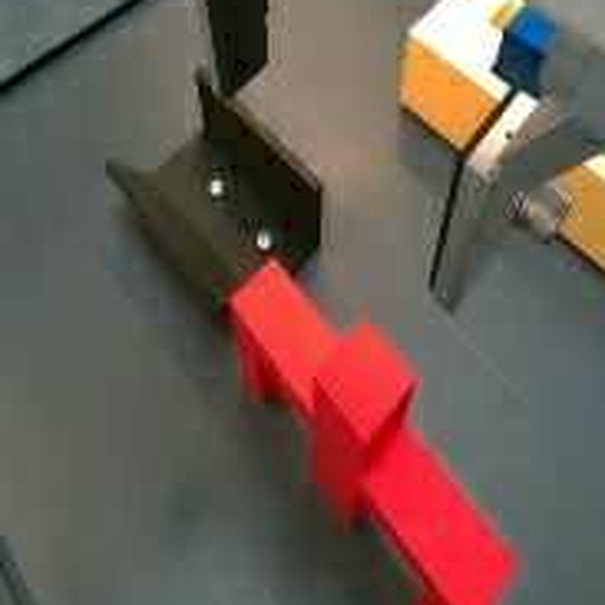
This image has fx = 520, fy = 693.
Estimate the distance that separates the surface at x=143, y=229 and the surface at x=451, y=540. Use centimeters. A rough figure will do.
26 centimetres
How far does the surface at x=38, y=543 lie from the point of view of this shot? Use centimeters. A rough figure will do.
28 centimetres
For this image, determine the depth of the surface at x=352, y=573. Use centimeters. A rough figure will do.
28 centimetres
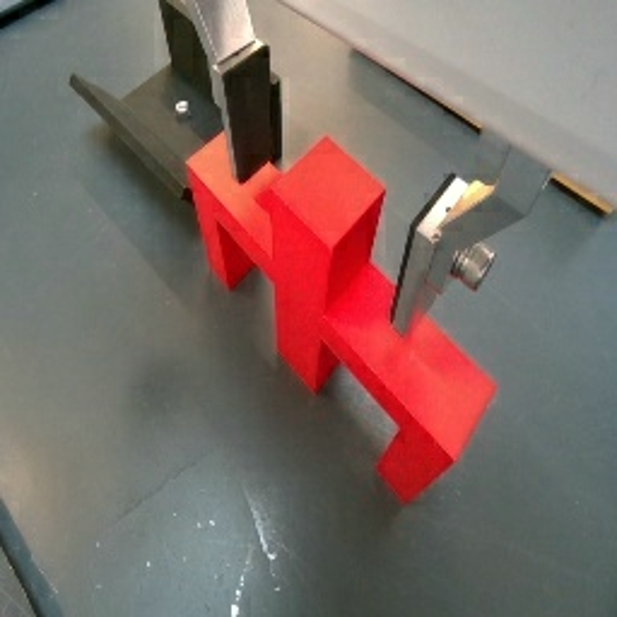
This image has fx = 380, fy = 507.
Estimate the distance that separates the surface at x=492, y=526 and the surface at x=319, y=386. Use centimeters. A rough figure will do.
10 centimetres
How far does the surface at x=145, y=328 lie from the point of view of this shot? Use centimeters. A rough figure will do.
22 centimetres
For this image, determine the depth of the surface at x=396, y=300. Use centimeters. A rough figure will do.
15 centimetres
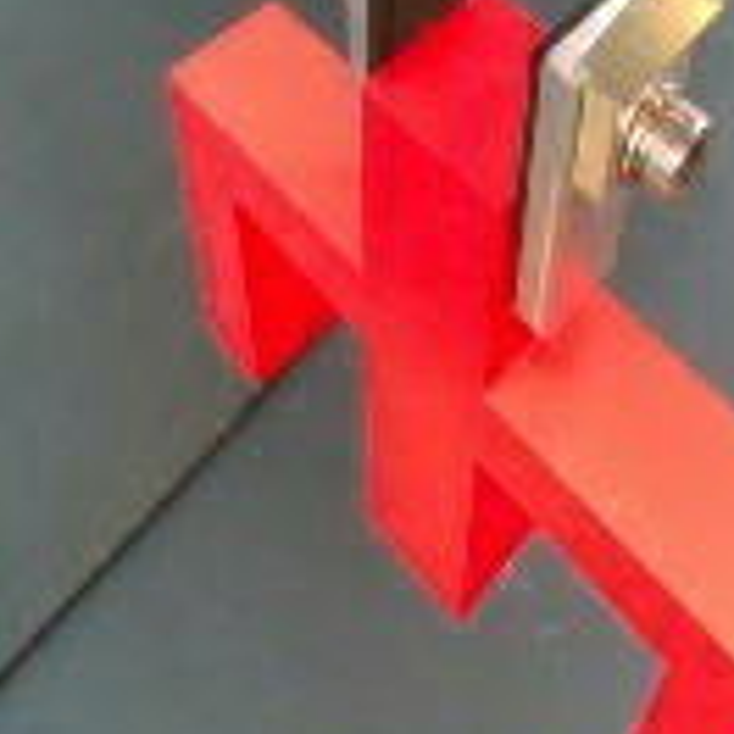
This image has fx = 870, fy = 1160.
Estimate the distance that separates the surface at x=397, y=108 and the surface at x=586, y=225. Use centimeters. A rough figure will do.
3 centimetres
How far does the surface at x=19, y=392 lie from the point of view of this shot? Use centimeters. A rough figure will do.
39 centimetres
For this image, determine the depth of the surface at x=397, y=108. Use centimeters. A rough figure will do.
14 centimetres
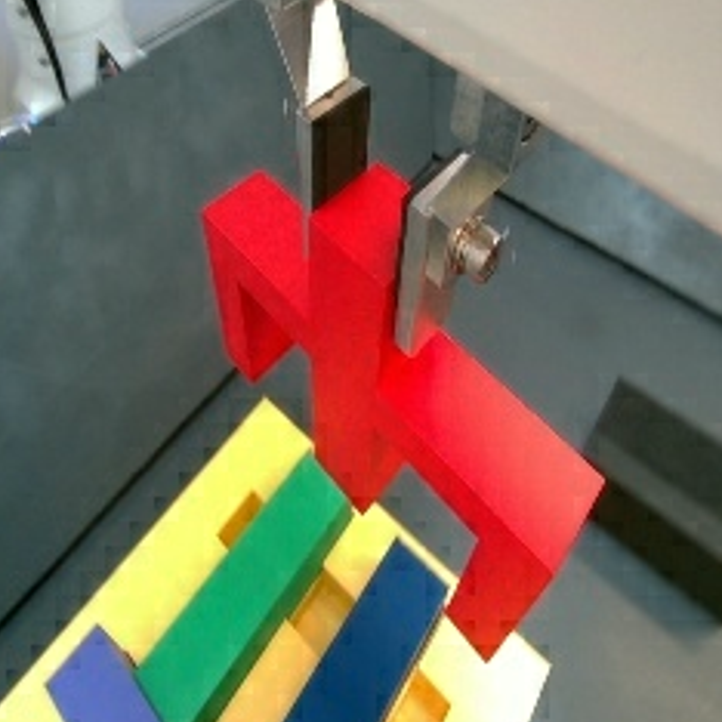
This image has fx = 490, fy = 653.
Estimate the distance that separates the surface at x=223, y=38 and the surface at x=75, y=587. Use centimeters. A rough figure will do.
37 centimetres
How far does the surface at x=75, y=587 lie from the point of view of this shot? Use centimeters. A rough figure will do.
34 centimetres
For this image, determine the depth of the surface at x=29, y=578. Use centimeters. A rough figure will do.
33 centimetres
